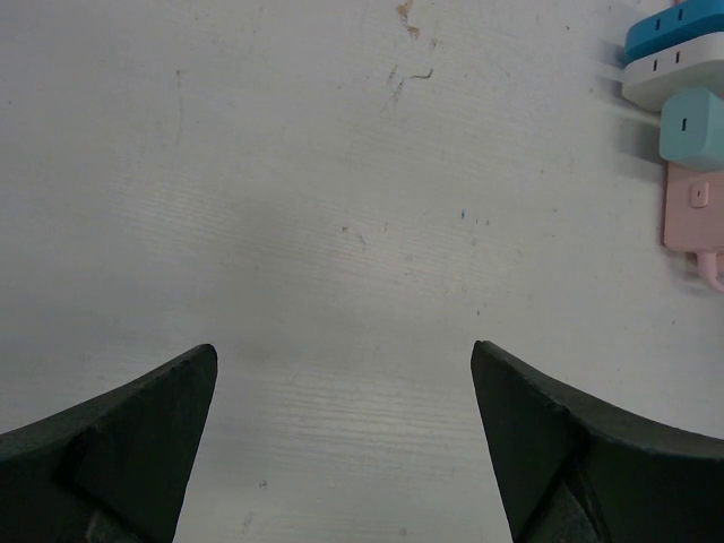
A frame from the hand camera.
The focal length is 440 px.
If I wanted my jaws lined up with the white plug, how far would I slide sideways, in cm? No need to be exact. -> 20 right
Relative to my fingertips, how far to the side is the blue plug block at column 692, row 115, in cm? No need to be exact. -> 21 right
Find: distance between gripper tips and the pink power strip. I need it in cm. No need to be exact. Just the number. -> 29
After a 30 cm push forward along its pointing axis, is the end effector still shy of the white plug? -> No
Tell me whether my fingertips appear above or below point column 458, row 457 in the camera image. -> Above
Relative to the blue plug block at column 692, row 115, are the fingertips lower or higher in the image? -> Lower
